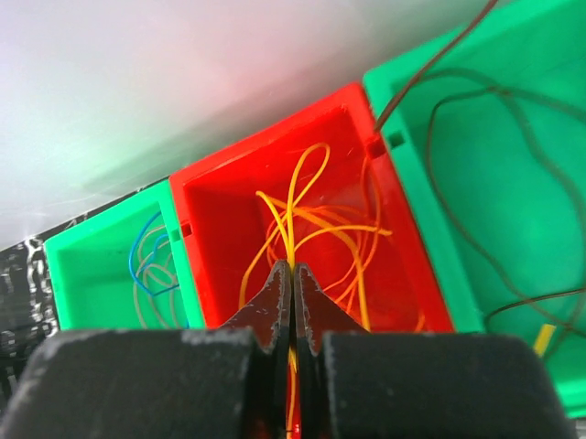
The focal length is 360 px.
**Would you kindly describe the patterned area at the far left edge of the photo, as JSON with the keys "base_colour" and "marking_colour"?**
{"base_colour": "black", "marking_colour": "white"}

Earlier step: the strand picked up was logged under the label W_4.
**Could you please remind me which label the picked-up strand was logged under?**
W_4

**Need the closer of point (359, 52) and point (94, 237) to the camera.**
Point (359, 52).

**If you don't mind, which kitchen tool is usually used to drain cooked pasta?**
A colander

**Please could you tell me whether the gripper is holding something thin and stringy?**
Yes, a thin yellow-orange strand is held between the gripper's jaws.

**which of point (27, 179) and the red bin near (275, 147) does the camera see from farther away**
Point (27, 179).

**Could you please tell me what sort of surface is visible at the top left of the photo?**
A plain, pale grey-white surface

